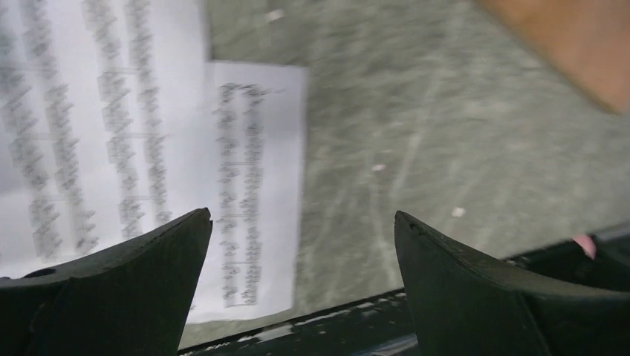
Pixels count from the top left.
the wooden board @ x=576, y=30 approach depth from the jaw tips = 7.8 inches
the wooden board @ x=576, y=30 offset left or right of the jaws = Right by 9.1 inches
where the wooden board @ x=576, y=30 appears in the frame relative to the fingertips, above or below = Above
